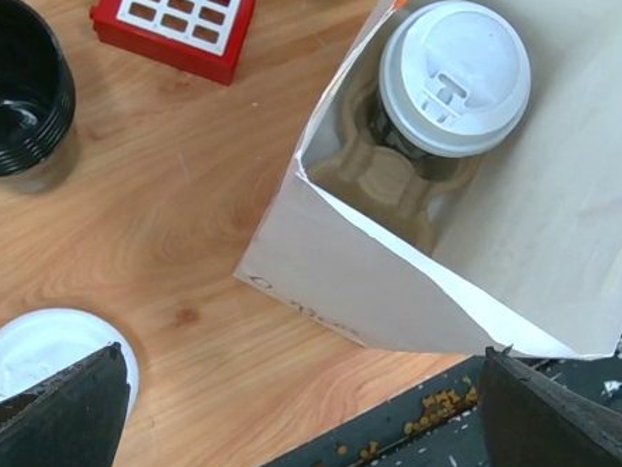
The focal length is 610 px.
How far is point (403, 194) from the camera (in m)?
0.433
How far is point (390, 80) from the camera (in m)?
0.348
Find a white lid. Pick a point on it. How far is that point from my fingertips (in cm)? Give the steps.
Where the fingertips would meet: at (302, 359), depth ~ 14.9 cm
White lid: at (456, 56), depth ~ 34.5 cm
Ahead = object depth - fingertip depth = 34.5 - 14.9 = 19.6 cm
Right of the fingertips ~ 8.6 cm
Down from the fingertips ~ -14.9 cm
Distance = sqrt(ahead**2 + right**2 + down**2) = sqrt(19.6**2 + 8.6**2 + (-14.9)**2) = 26.1 cm
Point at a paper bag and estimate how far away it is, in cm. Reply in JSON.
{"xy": [618, 9], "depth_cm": 31.1}
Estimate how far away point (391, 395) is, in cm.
44.3
